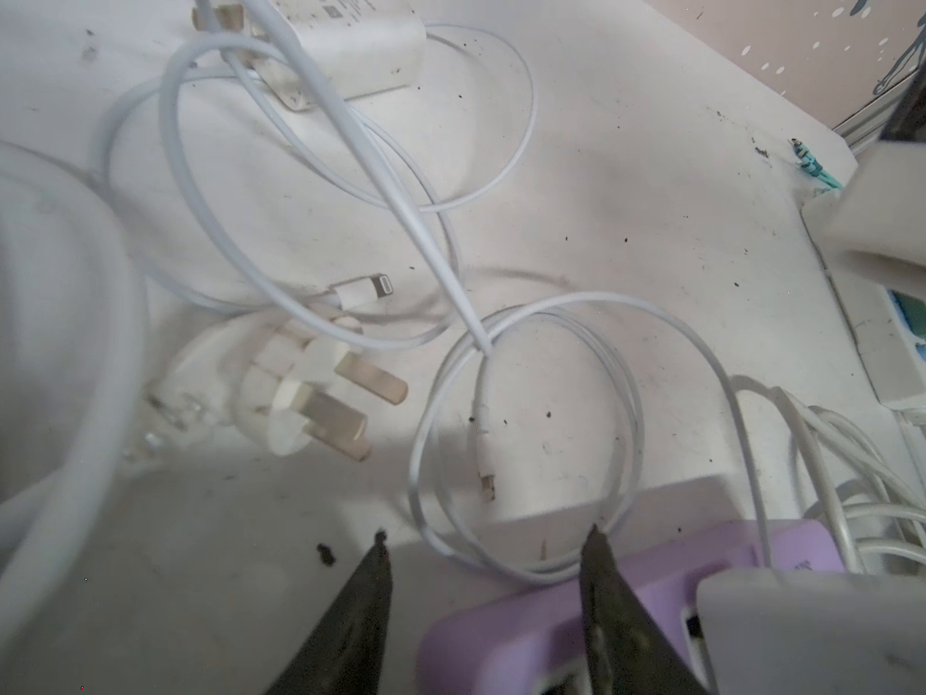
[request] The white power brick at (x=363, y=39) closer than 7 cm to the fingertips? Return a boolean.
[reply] False
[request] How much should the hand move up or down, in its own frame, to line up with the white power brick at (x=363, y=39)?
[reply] 11.4 cm up
